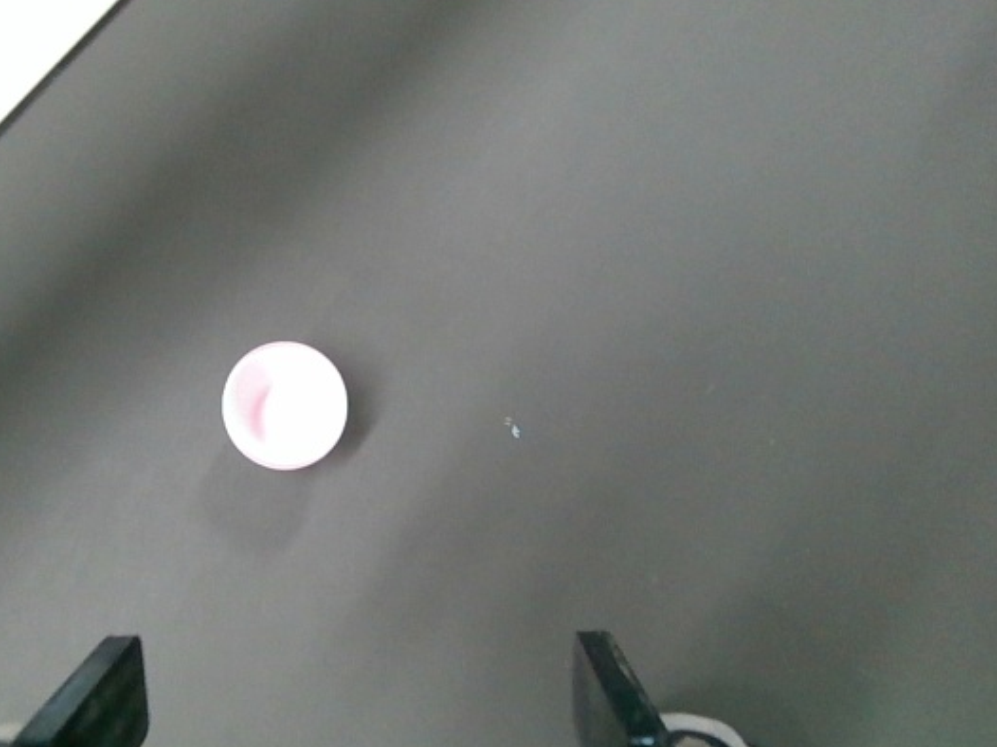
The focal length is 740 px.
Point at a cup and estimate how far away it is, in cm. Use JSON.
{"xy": [285, 406], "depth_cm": 48.5}
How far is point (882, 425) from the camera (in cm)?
59.7
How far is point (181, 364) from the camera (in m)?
0.525
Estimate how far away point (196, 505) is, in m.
0.513
